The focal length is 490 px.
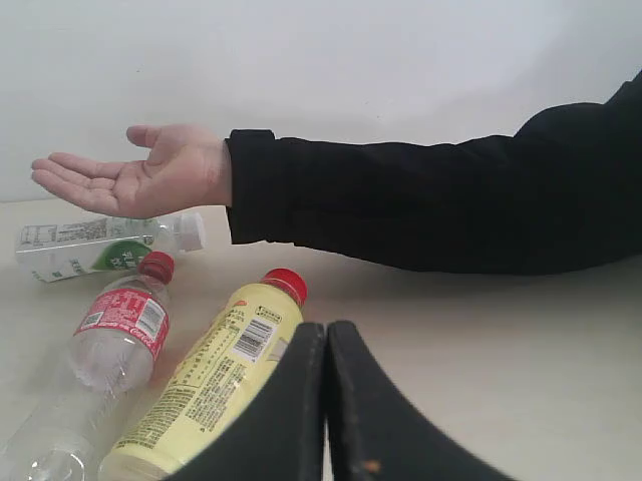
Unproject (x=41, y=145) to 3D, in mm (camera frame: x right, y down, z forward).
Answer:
(-352, -95, 632)

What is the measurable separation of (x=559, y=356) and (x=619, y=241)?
0.347 feet

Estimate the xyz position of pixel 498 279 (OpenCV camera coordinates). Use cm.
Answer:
(16.1, 5.3, 44.9)

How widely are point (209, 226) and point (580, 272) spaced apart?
38.8cm

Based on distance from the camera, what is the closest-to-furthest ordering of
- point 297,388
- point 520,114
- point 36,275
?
point 297,388 < point 36,275 < point 520,114

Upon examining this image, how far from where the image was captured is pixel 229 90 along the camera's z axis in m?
0.618

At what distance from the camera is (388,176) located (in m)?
0.369

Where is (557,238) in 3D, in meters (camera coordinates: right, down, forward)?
(0.183, 0.014, 0.384)

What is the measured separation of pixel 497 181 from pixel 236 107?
36.9 cm

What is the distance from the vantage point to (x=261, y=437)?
0.071 m

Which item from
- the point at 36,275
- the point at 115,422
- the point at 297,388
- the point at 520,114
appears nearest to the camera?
the point at 297,388

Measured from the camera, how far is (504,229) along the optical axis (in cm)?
38.0

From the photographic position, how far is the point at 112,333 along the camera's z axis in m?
0.350

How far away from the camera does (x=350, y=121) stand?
65.8 cm

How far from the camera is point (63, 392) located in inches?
12.70

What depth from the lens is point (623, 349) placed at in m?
0.363

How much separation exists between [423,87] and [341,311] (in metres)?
0.354

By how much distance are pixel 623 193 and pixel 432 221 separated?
13.8cm

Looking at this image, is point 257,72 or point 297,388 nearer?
point 297,388

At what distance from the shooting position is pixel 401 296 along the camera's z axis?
44.1 centimetres

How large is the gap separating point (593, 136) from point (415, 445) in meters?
0.365

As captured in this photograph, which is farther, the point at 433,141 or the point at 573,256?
the point at 433,141

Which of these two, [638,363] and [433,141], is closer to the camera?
[638,363]
